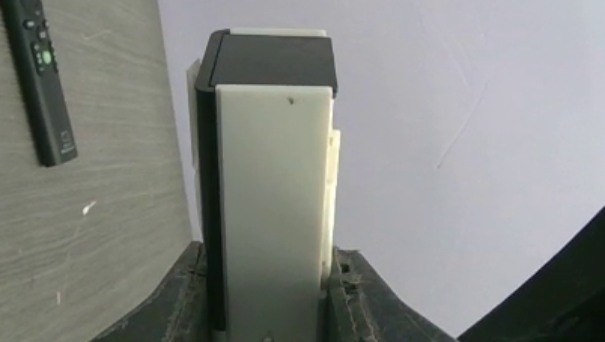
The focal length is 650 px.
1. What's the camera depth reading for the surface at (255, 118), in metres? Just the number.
0.104
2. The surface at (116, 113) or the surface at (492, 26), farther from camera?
surface at (492, 26)
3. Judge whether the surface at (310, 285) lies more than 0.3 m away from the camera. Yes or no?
No.
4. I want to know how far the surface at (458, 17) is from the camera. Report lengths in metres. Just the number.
0.791
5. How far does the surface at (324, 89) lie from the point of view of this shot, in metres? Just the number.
0.103
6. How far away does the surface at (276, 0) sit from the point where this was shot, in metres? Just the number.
0.805
